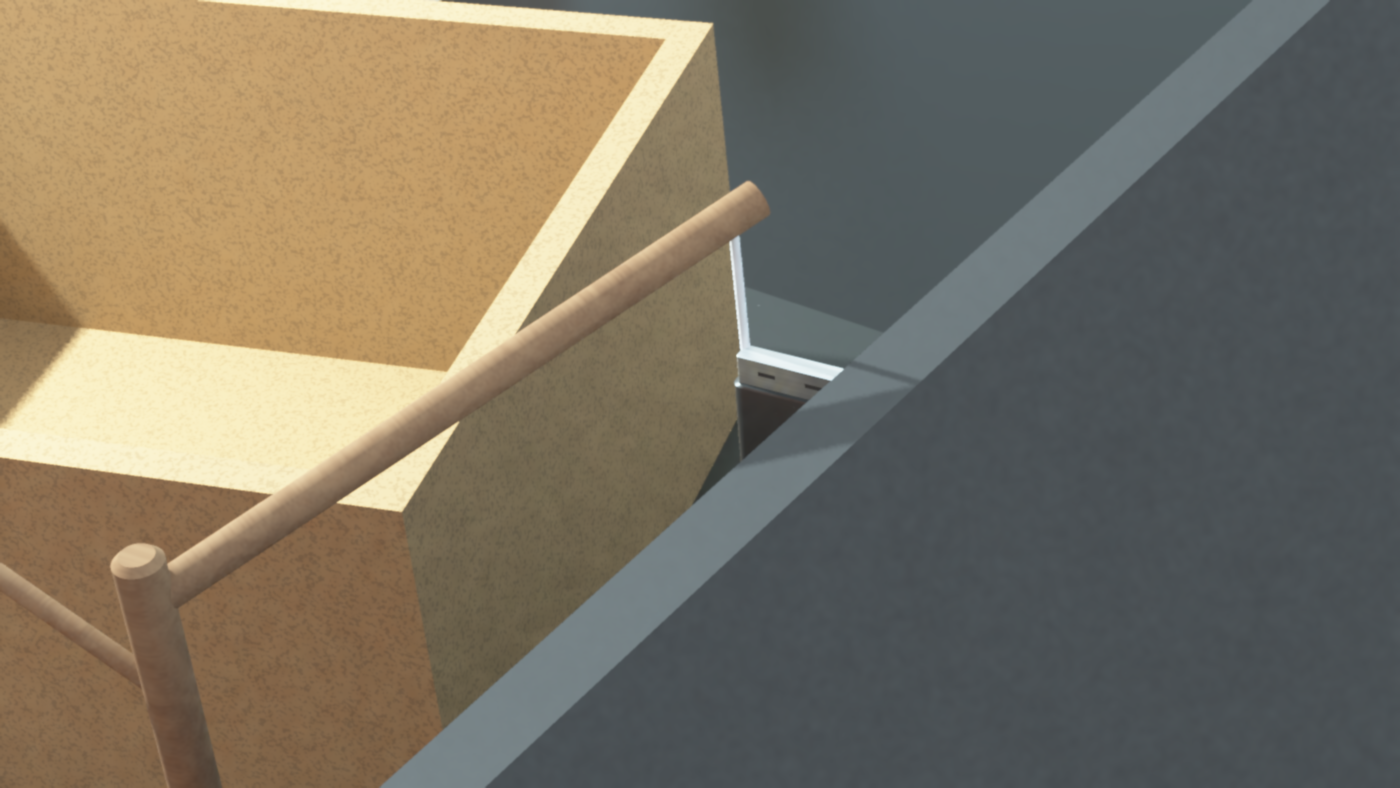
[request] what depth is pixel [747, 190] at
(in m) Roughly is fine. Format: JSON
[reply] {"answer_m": 0.8}
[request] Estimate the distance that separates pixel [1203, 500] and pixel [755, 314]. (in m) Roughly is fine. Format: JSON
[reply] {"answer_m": 0.4}
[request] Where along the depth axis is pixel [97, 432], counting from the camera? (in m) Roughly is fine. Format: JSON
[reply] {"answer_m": 1.3}
